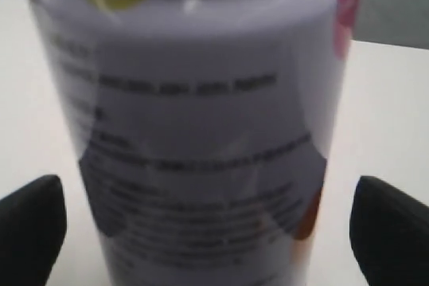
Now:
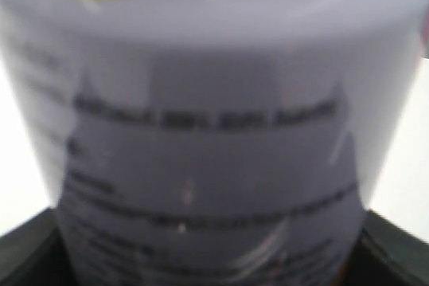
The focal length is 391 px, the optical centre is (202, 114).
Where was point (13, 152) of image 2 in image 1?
[44, 146]
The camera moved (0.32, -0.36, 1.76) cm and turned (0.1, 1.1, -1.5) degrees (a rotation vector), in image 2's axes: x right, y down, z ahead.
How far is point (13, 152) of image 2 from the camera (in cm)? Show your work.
Same point in image 1: (44, 146)
Lens distortion: small
With the camera's turn undone = (44, 146) rotated by (-0.1, -1.1, 1.5) degrees = (34, 143)
Shift in x = 34 - 13 = 21 px
Pixels from centre = 34 - 202 = -168 px
Depth = (focal length * move right - pixels from centre * move ahead) / shift = (391 * 0.32 - (-168) * 1.76) / 21 = (125.12 - (-295.68)) / 21 = 420.8 / 21 = 20.0 cm
